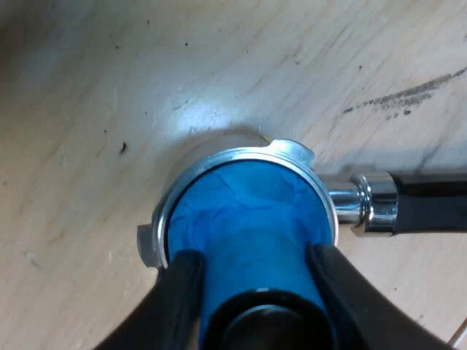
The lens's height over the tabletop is 16.9 centimetres.
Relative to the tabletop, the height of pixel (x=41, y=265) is 0.0 centimetres.
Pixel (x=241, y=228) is 6.3 centimetres above the tabletop.
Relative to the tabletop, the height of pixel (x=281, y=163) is 4.2 centimetres.
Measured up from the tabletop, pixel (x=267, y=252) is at 7.8 centimetres.
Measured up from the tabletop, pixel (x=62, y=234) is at 0.0 centimetres.
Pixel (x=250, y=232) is 6.6 centimetres above the tabletop.
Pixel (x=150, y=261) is 3.1 centimetres above the tabletop.
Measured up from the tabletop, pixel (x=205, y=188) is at 4.2 centimetres.
